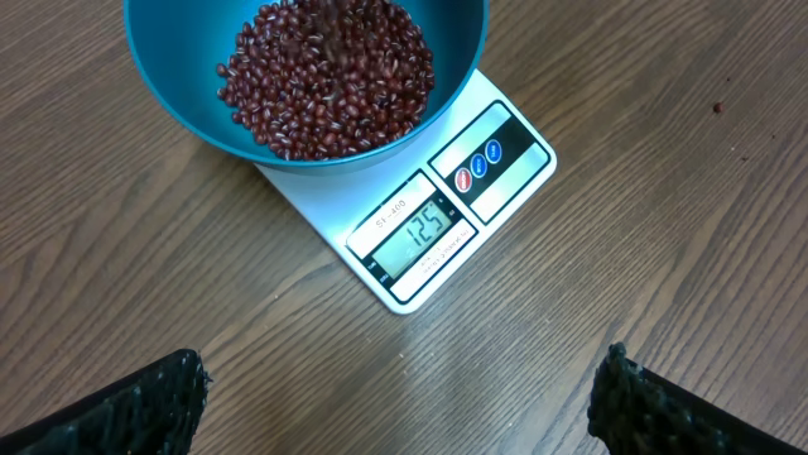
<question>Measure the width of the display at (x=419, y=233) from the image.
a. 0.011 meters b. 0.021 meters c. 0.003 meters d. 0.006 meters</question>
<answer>b.</answer>
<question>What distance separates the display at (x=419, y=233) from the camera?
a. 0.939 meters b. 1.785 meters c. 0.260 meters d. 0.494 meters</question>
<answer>c.</answer>
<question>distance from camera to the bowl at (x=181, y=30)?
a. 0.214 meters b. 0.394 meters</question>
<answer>a.</answer>
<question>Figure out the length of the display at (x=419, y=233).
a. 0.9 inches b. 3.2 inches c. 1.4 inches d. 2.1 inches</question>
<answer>d.</answer>
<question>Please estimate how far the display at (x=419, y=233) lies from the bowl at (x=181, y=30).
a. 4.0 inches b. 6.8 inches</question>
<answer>b.</answer>
